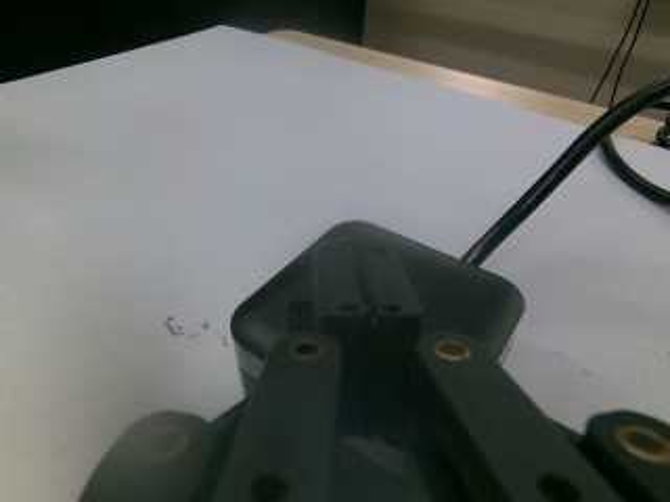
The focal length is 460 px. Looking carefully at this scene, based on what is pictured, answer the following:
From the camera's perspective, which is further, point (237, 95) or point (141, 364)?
point (237, 95)

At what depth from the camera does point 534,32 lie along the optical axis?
1238 mm

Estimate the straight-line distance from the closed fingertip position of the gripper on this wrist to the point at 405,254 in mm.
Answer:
16

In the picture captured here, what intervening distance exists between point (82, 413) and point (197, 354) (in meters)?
0.04

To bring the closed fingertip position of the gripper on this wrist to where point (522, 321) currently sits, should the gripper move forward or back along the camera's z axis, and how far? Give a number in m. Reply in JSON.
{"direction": "forward", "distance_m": 0.074}

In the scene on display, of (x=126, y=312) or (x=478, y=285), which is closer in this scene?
(x=478, y=285)

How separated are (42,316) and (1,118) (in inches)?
9.37

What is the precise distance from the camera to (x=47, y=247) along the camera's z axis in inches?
8.58

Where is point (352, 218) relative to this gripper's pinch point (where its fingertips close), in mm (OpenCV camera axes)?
(7, -23, 126)

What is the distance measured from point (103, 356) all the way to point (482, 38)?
1.42m

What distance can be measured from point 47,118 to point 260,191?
204mm

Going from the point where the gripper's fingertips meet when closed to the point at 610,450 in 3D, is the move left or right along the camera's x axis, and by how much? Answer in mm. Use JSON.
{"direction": "right", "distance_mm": 30}

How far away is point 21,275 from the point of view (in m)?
0.20

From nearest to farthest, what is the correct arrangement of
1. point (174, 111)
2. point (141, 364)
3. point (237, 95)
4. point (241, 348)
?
point (241, 348) → point (141, 364) → point (174, 111) → point (237, 95)

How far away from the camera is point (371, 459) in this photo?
0.256ft

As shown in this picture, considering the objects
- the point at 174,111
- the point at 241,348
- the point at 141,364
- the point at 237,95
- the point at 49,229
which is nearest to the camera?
the point at 241,348

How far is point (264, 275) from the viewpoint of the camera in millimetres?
205

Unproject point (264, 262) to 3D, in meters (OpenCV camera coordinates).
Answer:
(-0.033, 0.005, 0.212)

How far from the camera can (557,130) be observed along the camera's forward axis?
1.033 feet

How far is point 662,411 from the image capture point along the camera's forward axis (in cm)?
15.9

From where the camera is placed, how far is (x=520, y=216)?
178mm

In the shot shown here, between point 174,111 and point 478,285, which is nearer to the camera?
point 478,285

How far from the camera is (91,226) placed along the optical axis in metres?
0.23

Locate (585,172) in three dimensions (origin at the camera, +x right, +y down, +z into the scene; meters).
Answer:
(0.148, -0.047, 0.277)

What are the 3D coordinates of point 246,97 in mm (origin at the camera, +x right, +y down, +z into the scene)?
(-72, -124, 363)

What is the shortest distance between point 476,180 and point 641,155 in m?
0.11

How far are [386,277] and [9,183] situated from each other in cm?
27.3
